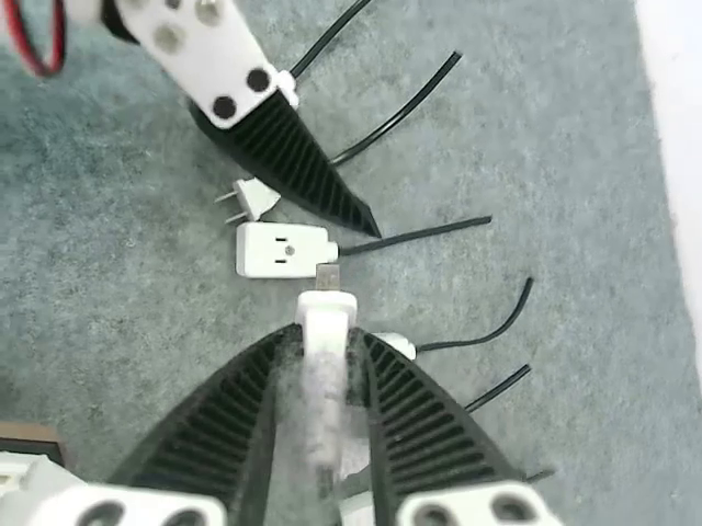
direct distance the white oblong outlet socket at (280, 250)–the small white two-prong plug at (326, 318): 15.5 centimetres
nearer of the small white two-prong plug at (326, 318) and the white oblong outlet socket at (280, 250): The small white two-prong plug
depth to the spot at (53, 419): 24.5 centimetres
